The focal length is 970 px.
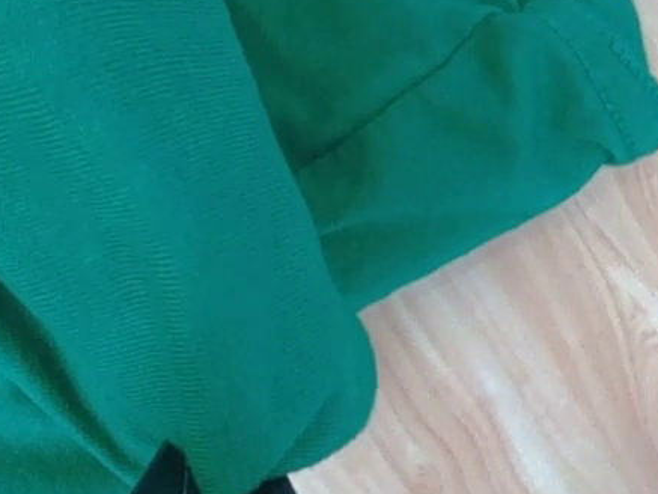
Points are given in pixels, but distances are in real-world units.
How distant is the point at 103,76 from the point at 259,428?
0.149ft

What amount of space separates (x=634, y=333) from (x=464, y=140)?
70 mm

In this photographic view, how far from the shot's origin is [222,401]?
11.3 cm

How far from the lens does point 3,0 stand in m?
0.113

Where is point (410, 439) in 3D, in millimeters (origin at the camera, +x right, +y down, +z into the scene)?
(18, 44, 221)

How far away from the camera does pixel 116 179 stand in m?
0.113

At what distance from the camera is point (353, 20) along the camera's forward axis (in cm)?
19.1

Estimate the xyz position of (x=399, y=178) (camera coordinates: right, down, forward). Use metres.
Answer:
(0.013, -0.013, 0.195)

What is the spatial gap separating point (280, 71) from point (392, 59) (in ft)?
0.072

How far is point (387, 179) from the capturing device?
19.4cm

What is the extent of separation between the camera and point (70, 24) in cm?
11.4

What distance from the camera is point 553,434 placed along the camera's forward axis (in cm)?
23.2

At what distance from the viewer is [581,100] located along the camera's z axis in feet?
0.683

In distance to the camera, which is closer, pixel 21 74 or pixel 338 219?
pixel 21 74

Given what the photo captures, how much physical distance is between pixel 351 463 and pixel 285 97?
83 mm

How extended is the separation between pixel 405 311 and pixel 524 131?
45 mm

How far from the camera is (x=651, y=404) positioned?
0.238 m

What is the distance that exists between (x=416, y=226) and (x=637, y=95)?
0.187 feet

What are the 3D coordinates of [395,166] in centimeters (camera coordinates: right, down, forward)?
(1.2, -1.5, 19.5)
